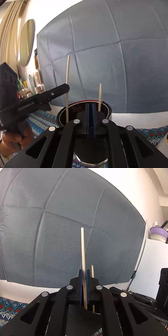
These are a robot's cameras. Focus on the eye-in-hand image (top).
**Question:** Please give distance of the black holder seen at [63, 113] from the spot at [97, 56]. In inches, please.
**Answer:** 9.8 in

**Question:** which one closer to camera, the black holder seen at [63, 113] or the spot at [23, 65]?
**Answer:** the black holder seen at [63, 113]

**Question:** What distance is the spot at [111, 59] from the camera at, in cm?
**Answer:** 27.9 cm

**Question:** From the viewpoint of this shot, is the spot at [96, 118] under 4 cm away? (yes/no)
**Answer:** no

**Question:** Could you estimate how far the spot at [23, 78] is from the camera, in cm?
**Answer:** 85.2 cm

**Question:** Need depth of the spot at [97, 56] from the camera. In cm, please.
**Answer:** 30.5 cm

